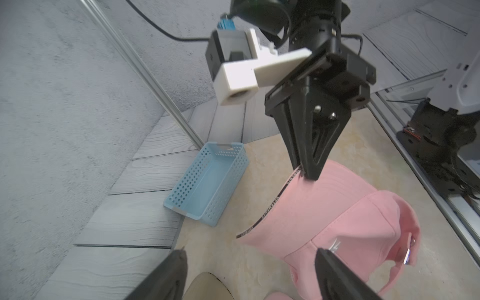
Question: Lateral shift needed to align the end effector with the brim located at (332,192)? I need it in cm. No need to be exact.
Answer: right 9 cm

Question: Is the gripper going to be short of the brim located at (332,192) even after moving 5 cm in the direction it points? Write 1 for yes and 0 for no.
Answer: 1

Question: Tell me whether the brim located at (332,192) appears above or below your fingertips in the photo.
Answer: above

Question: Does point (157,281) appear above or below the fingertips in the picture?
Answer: below

